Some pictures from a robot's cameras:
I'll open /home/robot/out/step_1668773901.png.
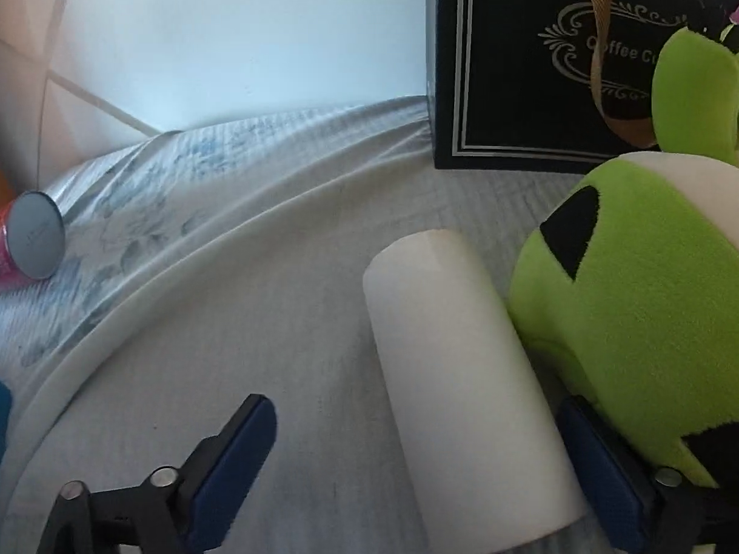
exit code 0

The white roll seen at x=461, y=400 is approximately 4.2 centimetres in width.
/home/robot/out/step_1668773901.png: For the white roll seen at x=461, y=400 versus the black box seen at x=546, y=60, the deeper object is the black box.
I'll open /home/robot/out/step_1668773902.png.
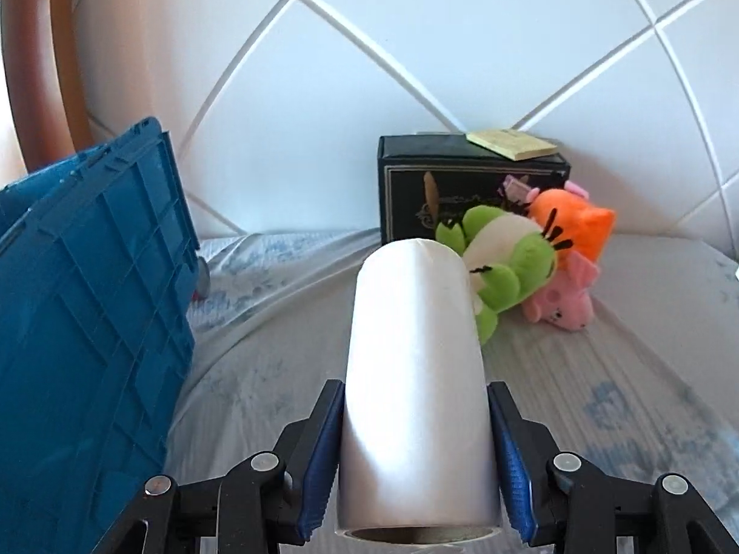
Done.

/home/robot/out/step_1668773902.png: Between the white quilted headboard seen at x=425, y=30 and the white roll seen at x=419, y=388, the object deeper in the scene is the white quilted headboard.
